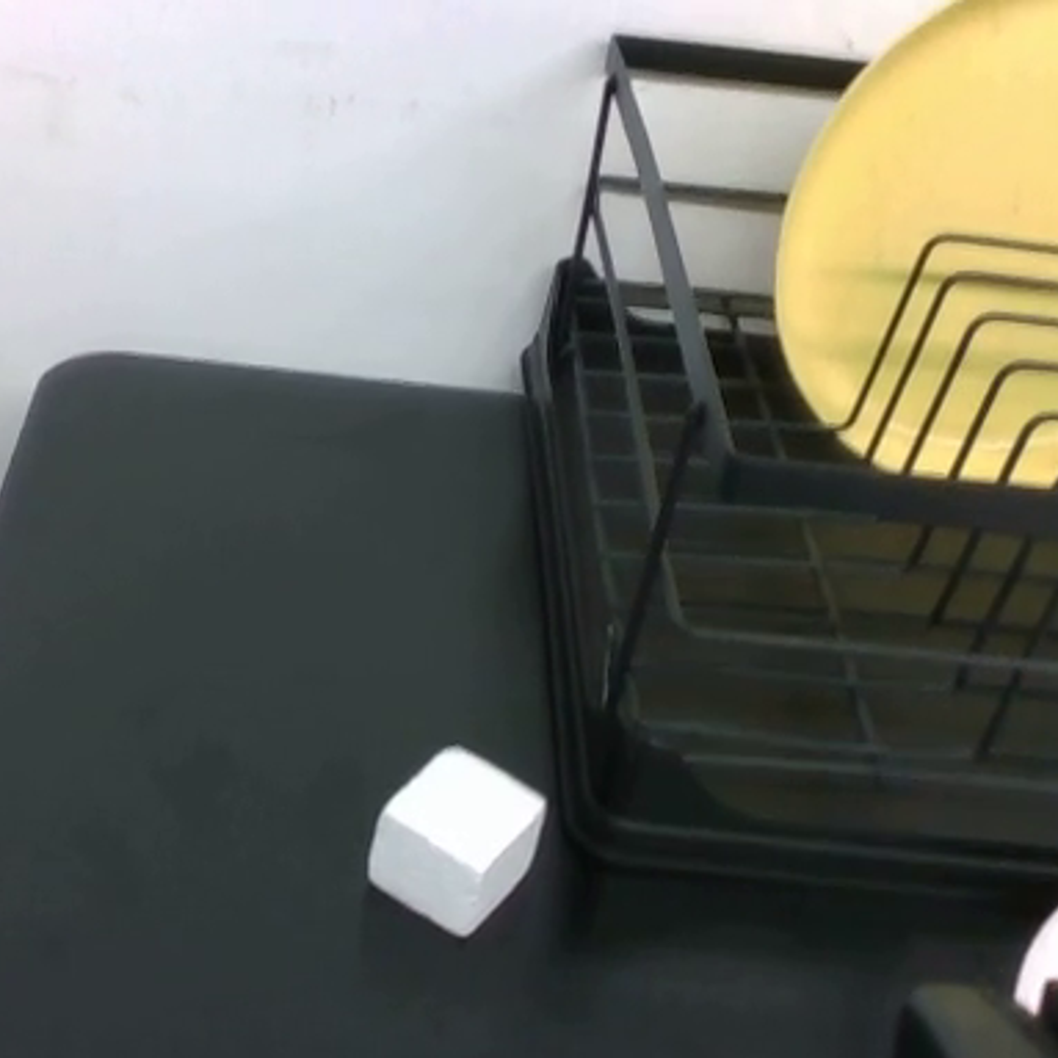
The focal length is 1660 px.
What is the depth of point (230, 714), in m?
0.53
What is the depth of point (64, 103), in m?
0.68
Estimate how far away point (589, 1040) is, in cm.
44.1
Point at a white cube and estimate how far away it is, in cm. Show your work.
Location: (457, 830)
Endpoints: (413, 910), (498, 768)
Size in pixels = √((498 − 413)² + (910 − 768)²) = 165 px
Physical size ≈ 4.7 cm
Distance = focal length × physical size ÷ size in pixels = 1660 × 4.7 ÷ 165 = 47.3 cm
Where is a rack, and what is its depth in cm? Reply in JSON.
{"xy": [796, 725], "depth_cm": 51.8}
